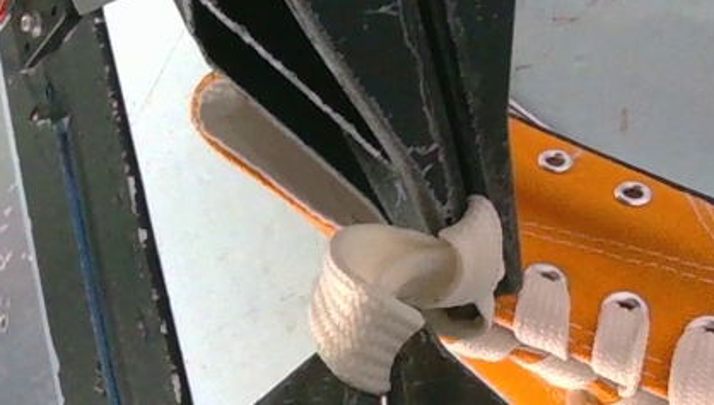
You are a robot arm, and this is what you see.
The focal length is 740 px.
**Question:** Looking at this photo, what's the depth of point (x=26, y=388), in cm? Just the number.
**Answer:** 47.9

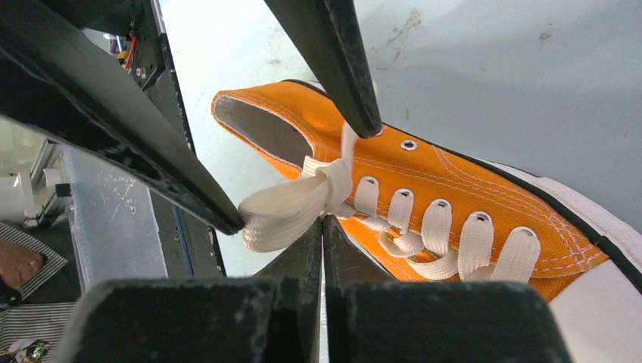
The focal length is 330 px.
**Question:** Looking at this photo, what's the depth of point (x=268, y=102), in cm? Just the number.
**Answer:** 19.6

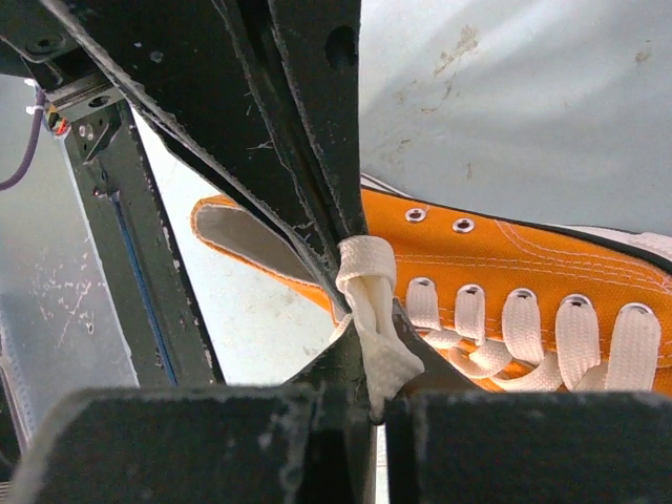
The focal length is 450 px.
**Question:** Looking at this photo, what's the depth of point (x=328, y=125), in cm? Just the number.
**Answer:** 9.7

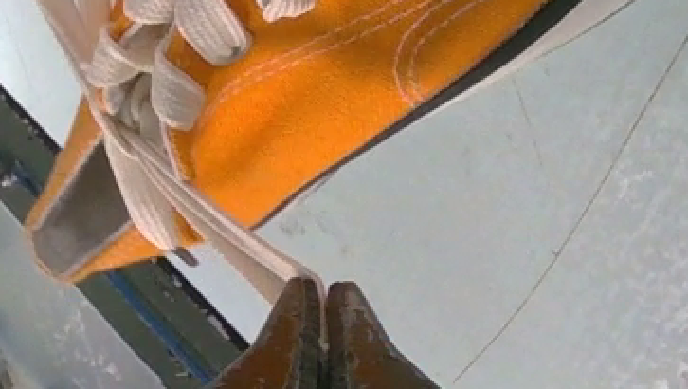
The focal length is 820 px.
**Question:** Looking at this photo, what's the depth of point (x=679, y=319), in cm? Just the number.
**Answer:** 17.7

